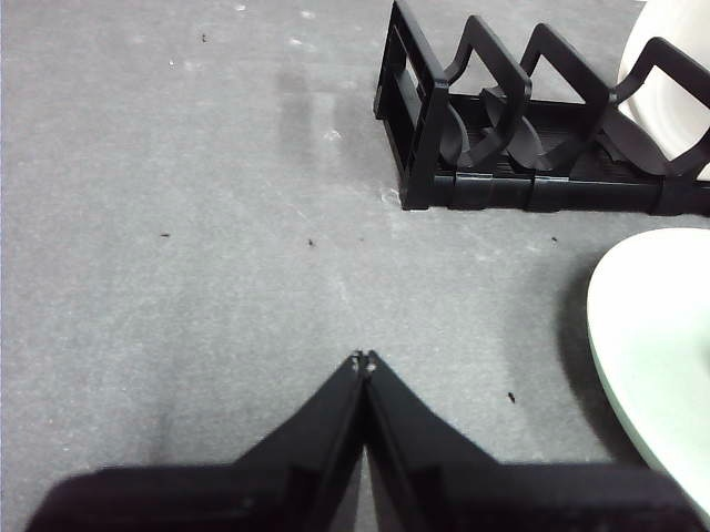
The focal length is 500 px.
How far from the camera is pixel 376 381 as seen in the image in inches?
4.31

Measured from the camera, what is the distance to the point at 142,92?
1.136 feet

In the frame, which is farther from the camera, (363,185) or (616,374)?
(363,185)

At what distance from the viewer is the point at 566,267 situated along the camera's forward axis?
28.5 centimetres

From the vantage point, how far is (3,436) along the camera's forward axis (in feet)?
0.578

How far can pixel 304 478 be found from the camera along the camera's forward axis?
6.4cm

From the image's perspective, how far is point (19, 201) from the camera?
0.256m

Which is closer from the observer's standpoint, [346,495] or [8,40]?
[346,495]

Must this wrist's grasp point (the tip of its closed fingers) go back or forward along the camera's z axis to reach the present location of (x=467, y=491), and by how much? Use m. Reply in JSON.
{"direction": "back", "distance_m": 0.079}

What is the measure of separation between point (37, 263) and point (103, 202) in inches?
1.93

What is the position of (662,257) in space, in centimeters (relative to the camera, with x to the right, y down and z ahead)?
(16.4, -0.5, 27.7)

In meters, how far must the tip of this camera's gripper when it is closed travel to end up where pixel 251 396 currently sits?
0.085

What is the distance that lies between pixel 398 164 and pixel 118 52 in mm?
235

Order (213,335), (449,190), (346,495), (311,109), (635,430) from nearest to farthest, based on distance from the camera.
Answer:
(346,495)
(635,430)
(213,335)
(449,190)
(311,109)

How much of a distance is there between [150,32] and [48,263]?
0.867 ft

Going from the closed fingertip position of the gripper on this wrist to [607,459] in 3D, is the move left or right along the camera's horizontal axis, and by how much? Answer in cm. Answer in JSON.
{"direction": "right", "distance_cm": 9.9}

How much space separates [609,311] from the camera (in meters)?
0.246

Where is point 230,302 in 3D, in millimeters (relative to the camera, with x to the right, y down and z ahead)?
(-61, 16, 232)

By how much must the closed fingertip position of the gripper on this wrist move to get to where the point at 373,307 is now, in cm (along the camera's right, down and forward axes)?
(0.5, -0.7, 11.0)

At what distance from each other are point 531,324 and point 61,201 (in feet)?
0.811

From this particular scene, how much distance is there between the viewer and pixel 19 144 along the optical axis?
28.7 cm

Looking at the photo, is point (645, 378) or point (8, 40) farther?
point (8, 40)

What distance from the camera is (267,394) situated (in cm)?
20.2

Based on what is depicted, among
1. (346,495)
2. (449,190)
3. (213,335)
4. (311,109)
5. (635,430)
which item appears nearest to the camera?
(346,495)

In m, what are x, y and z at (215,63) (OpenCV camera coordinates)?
(-0.115, -0.158, 0.394)

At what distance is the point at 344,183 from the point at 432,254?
7.5 cm
